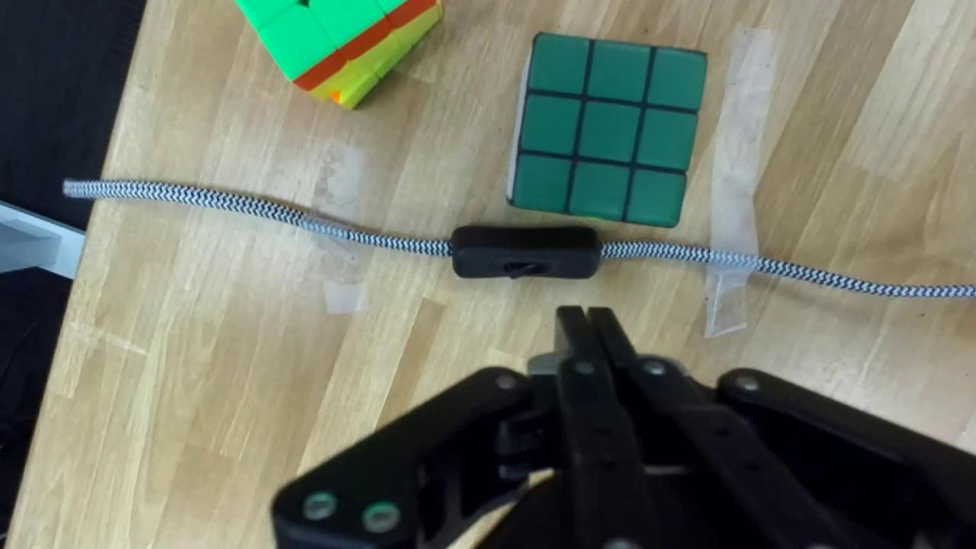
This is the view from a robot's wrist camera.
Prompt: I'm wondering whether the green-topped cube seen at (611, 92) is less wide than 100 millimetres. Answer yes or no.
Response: Yes.

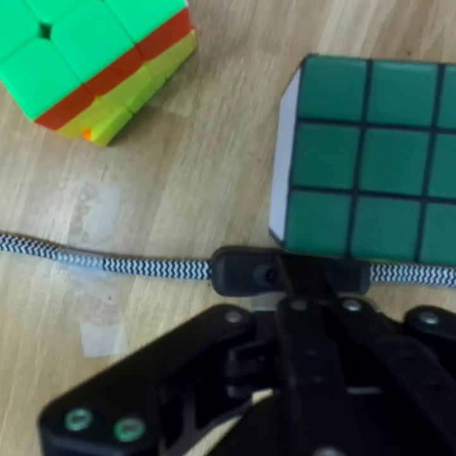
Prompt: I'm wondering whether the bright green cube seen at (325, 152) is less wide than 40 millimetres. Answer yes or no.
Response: Yes.

